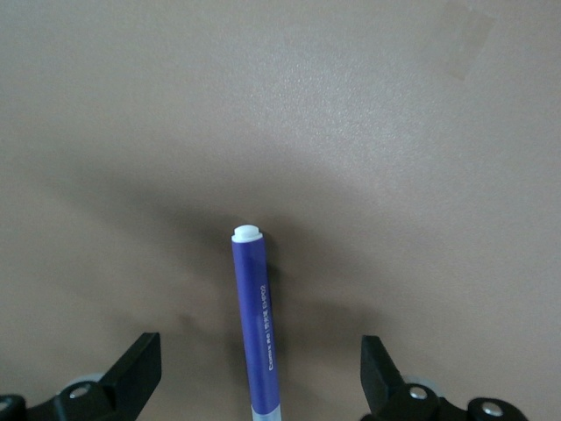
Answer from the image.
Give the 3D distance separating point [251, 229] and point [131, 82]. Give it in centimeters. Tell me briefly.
Approximately 9.0 centimeters.
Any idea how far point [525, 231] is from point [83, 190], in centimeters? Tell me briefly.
Estimated: 21.9 centimeters.
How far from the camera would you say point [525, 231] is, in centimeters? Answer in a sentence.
I'd say 16.4 centimeters.
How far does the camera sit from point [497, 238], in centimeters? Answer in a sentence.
Point [497, 238] sits about 16.5 centimeters away.
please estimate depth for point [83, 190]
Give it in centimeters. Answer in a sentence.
Point [83, 190] sits about 16.9 centimeters away.
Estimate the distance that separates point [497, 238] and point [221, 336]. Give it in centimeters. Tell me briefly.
Best guess: 14.8 centimeters.
